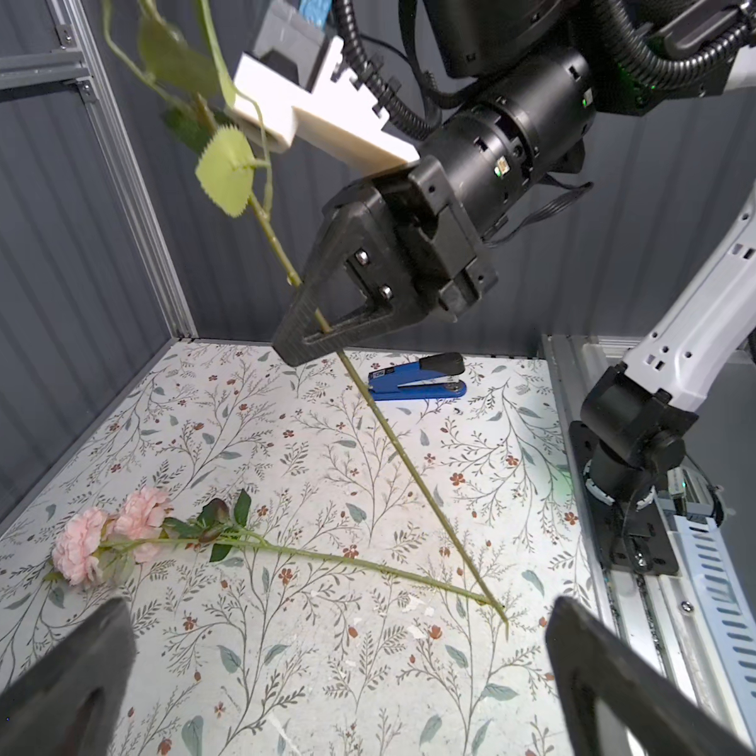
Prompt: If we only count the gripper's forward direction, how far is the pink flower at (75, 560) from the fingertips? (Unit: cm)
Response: 24.5 cm

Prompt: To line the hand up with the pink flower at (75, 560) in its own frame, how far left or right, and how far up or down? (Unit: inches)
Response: 10.6 in to the left, then 10.4 in down

